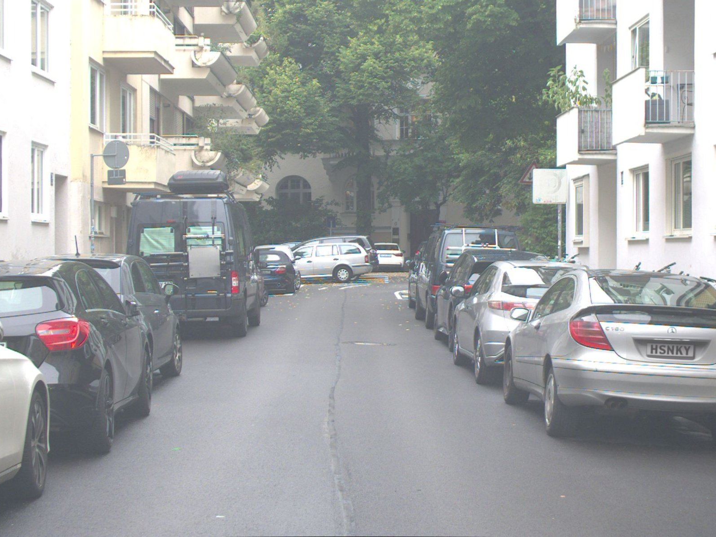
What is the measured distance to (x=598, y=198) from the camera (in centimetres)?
3688

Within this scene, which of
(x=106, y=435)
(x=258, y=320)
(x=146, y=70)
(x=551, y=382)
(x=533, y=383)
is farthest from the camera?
(x=146, y=70)

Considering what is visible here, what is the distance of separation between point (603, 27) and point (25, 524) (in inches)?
950

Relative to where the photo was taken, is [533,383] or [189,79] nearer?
[533,383]

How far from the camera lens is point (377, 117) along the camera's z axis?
75930 mm

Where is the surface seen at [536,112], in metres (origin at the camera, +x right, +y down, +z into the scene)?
(5.37, -4.65, 46.19)

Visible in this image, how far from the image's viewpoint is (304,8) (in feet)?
230

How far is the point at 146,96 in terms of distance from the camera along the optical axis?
3910cm

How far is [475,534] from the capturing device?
8.36 metres

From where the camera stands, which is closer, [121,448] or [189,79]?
[121,448]

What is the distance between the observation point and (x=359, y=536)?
8224mm

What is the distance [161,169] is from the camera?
112 feet

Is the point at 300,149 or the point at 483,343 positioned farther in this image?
the point at 300,149

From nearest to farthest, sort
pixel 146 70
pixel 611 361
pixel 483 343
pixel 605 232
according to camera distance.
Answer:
pixel 611 361 → pixel 483 343 → pixel 605 232 → pixel 146 70

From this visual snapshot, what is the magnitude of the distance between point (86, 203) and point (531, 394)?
58.9 ft

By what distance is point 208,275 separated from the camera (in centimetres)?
2498

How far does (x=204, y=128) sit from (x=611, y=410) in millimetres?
40185

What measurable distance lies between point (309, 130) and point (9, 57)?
44.1m

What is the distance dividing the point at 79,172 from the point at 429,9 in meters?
13.6

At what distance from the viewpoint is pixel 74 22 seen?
3062cm

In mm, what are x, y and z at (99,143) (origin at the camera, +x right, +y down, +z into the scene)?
(-5428, -2606, 32119)

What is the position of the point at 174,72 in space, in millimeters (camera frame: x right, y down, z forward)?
(-4447, -4720, 37092)

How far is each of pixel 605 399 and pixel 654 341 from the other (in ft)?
2.02
